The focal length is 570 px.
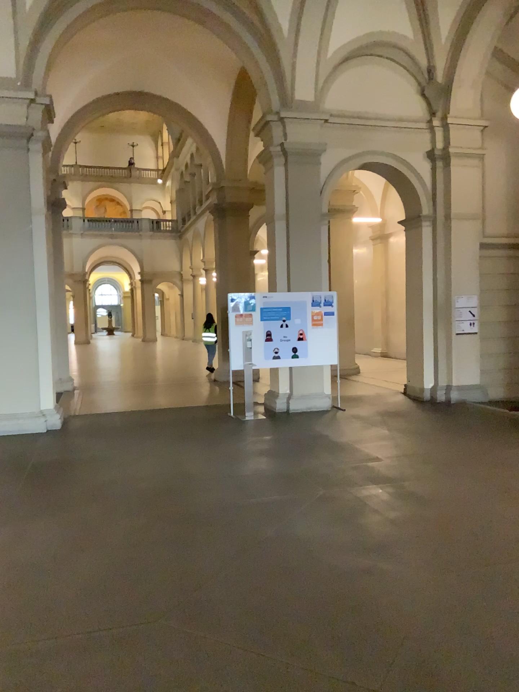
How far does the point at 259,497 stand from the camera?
4.88 meters

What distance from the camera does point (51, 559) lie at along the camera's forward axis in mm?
3715

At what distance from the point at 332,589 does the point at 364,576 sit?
26 centimetres

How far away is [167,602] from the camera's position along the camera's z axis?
312cm

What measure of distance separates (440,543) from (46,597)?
8.13ft

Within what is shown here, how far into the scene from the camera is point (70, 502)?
4801 mm

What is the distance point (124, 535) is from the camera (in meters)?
4.10

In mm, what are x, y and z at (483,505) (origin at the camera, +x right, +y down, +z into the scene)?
(1765, 1308, 4496)

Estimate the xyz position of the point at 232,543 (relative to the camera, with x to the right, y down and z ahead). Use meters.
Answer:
(-0.18, 1.40, 3.93)

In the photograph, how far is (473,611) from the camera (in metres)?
2.97

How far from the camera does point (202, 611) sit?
3.03m

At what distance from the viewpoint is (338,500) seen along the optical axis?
15.6ft

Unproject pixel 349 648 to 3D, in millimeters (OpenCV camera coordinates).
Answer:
(418, 1436, 2658)

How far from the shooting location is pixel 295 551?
12.4 ft
